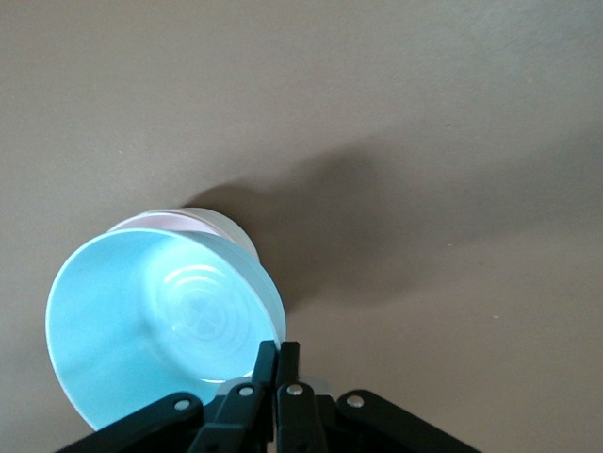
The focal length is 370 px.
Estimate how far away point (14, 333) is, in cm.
36.6
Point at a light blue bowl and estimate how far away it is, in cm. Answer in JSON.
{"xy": [157, 313], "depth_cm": 21.0}
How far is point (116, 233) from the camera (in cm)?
16.0
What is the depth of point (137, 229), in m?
0.16
